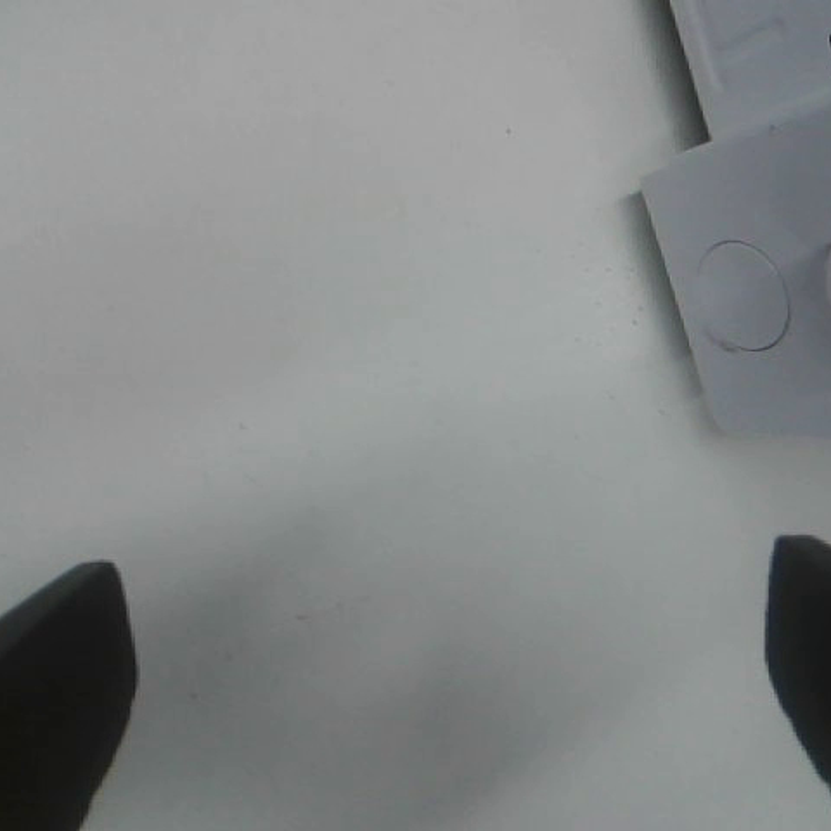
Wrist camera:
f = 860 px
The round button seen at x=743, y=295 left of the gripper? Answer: no
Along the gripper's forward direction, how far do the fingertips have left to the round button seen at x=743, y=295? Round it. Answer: 6 in more.
